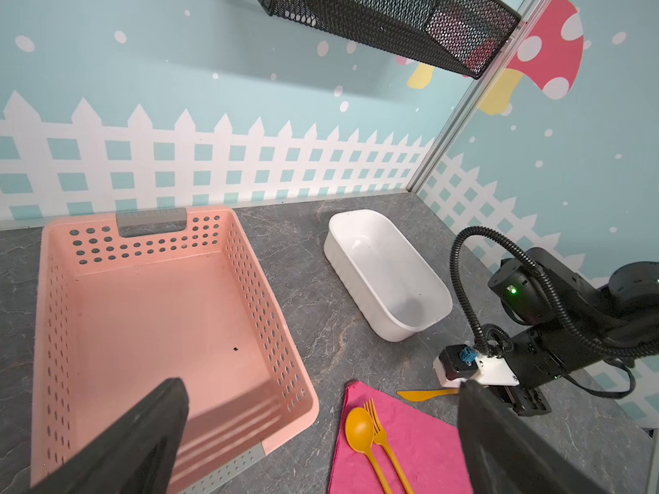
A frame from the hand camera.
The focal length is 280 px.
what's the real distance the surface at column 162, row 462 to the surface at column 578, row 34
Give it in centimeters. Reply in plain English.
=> Best guess: 89.0cm.
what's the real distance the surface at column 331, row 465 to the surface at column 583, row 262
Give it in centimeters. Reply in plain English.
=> Best guess: 67.3cm.
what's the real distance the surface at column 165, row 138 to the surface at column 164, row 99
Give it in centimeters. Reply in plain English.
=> Best guess: 5.7cm.
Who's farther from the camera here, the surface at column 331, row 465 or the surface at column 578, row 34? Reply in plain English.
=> I'd go with the surface at column 578, row 34.
